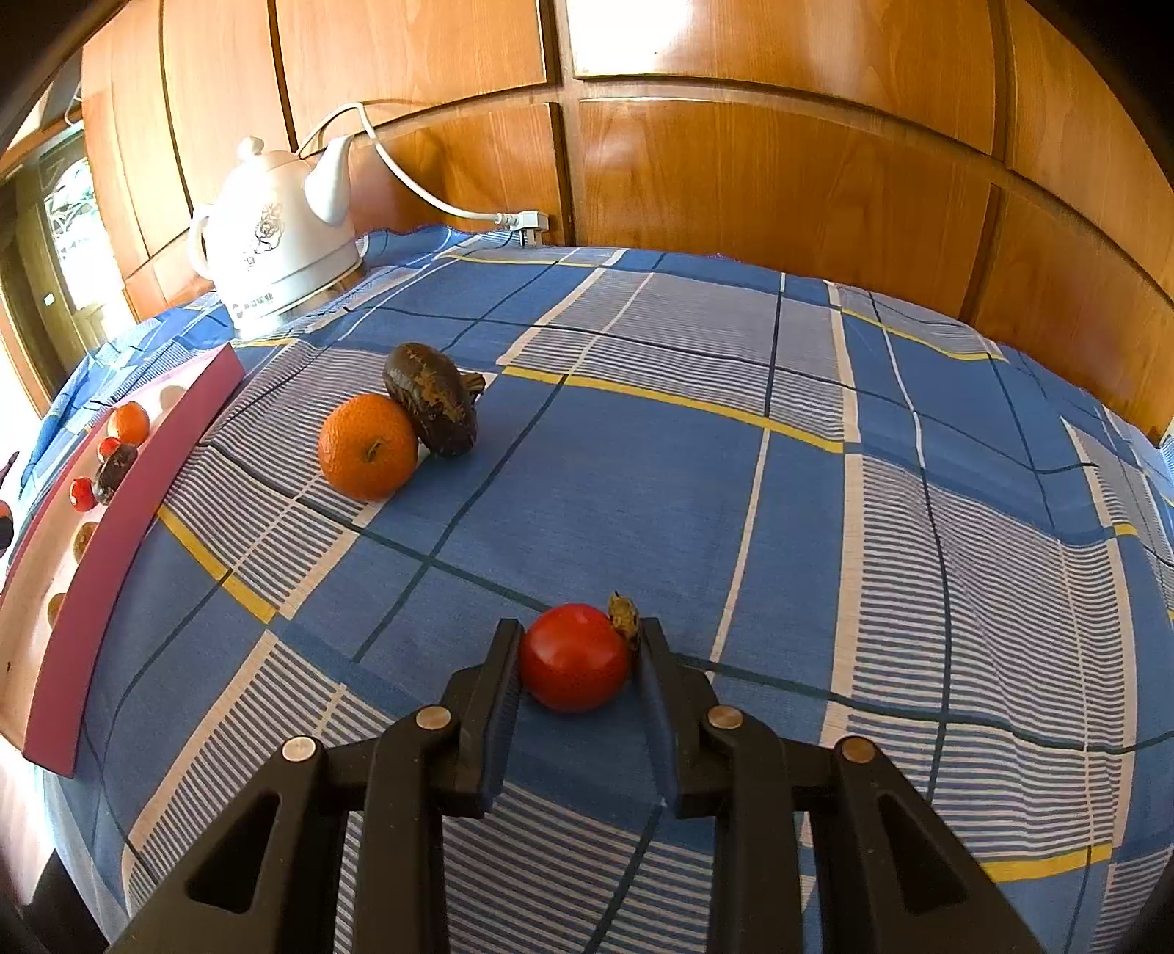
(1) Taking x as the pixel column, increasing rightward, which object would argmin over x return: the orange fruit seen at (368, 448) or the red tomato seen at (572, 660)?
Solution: The orange fruit.
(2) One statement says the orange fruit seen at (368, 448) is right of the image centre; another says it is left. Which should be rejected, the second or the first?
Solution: The first.
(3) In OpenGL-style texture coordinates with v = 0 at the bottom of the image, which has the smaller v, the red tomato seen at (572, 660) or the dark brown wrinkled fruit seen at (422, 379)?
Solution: The red tomato.
